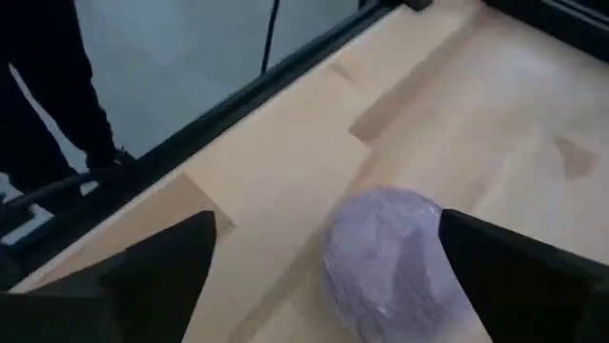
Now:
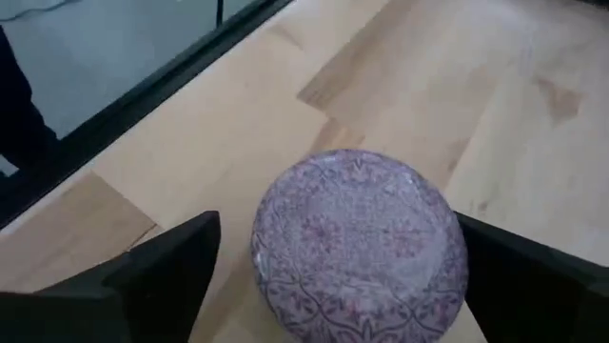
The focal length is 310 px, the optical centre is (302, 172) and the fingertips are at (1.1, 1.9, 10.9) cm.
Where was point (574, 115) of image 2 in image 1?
[587, 174]
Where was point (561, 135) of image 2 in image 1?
[572, 190]
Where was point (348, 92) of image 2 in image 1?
[391, 130]
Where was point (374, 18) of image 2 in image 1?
[420, 63]
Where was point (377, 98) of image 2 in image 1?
[414, 138]
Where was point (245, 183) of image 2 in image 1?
[304, 198]
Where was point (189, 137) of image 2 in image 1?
[256, 157]
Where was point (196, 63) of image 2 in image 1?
[258, 96]
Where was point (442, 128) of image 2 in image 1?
[468, 170]
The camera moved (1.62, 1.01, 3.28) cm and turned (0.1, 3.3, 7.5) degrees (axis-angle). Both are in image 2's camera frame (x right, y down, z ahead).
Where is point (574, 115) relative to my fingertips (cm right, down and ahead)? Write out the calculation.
In image 1: (587, 174)
Lens distortion: small
Without the rotation = (587, 174) rotated by (-0.1, -3.3, -7.5) degrees = (554, 140)
Shift in y = 140 - 115 = 25 px
Pixels from centre = 140 - 172 = -32 px
Depth = (focal length × move down - pixels from centre × move ahead) / shift = (310 × 1.01 - (-32) × 3.28) / 25 = (313.1 - (-104.96)) / 25 = 418.06 / 25 = 16.7 cm
Right of the camera ≈ 14.9 cm
Down from the camera ≈ -3.1 cm
From the fingertips = (right, down, depth) - fingertips = (14.9, -3.1, 16.7) - (1.1, 1.9, 10.9) = (13.8, -5.0, 5.8) cm
Between the fingers? no
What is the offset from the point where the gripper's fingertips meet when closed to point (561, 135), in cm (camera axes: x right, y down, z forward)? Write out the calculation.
In image 1: (572, 190)
Lens distortion: small
Without the rotation = (572, 190) rotated by (-0.1, -3.3, -7.5) degrees = (542, 157)
Shift in y = 157 - 135 = 22 px
Pixels from centre = 157 - 172 = -15 px
Depth = (focal length × move down - pixels from centre × move ahead) / shift = (310 × 1.01 - (-15) × 3.28) / 22 = (313.1 - (-49.2)) / 22 = 362.3 / 22 = 16.5 cm
Right of the camera ≈ 14.0 cm
Down from the camera ≈ -2.0 cm
From the fingertips = (right, down, depth) - fingertips = (14.0, -2.0, 16.5) - (1.1, 1.9, 10.9) = (12.9, -3.9, 5.6) cm
Between the fingers? no
